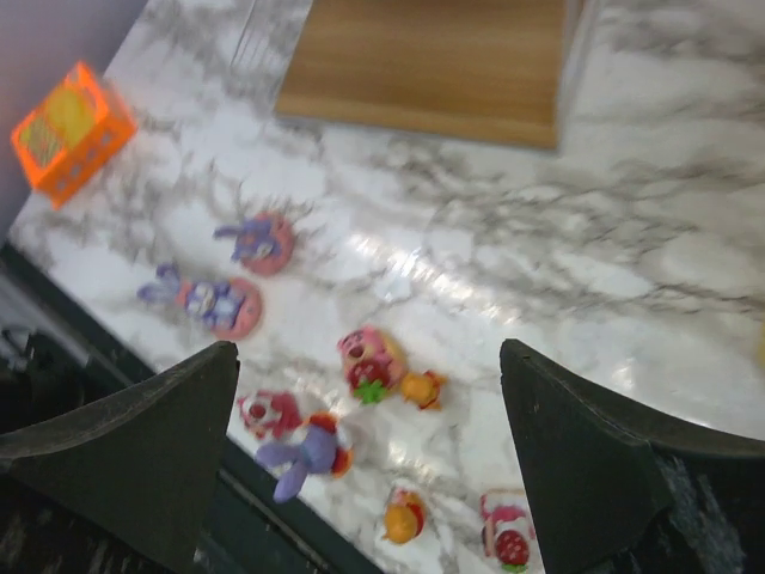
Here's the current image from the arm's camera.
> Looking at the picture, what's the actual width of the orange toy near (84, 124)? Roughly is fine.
10 cm.
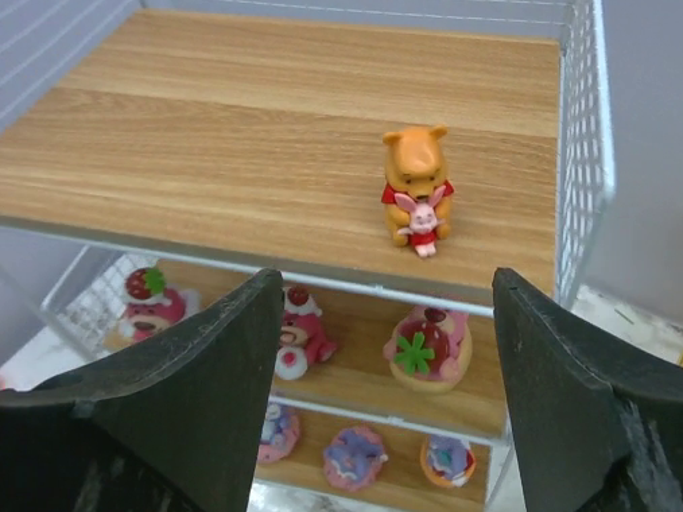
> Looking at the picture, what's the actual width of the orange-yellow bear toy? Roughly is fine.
3 cm.
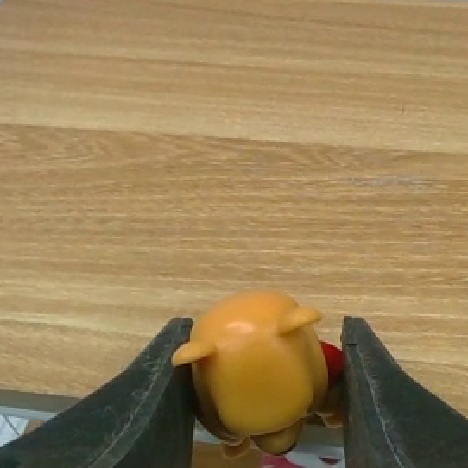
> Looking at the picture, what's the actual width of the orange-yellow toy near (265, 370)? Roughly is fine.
3 cm.
